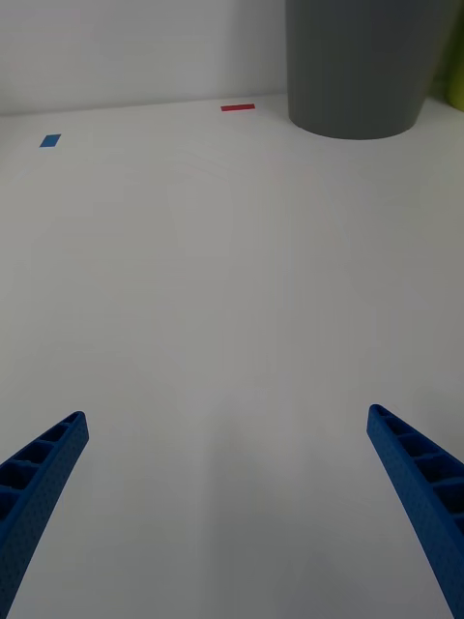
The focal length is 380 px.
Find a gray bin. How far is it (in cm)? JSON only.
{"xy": [358, 67], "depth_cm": 37.6}
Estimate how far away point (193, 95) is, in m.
0.54
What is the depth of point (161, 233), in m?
0.32
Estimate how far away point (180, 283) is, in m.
0.27
